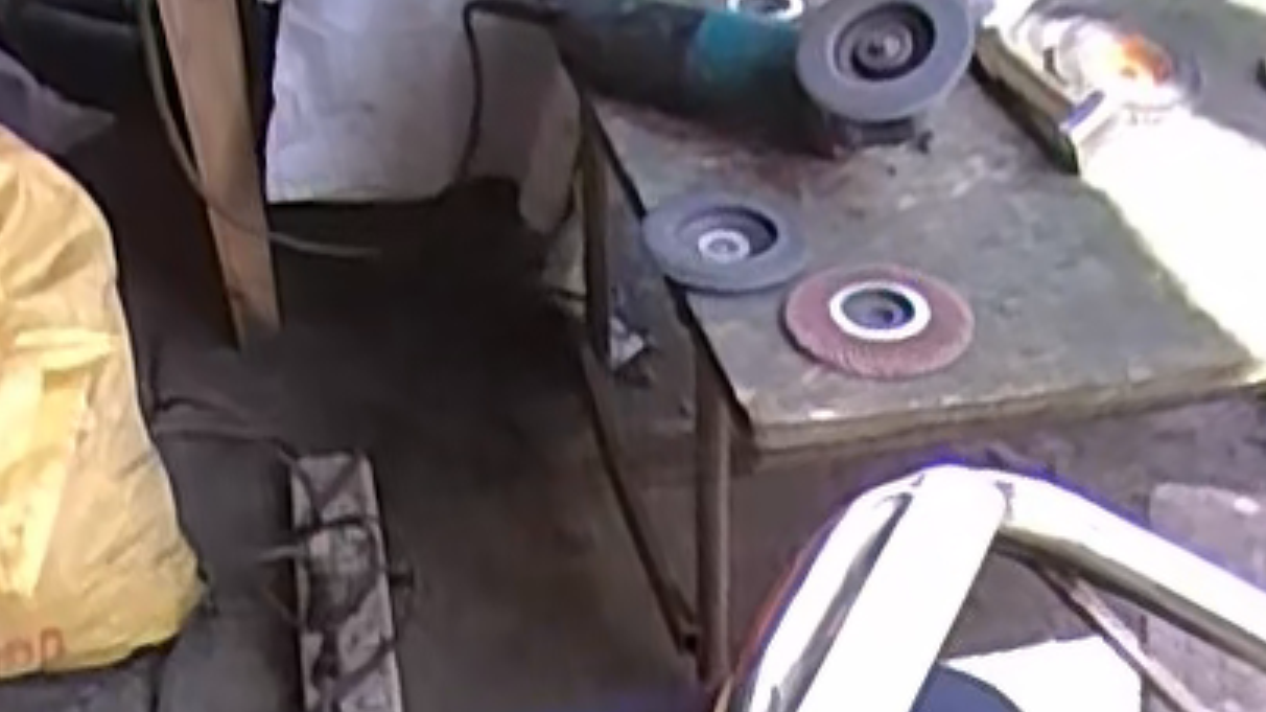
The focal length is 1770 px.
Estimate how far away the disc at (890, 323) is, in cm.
92.1
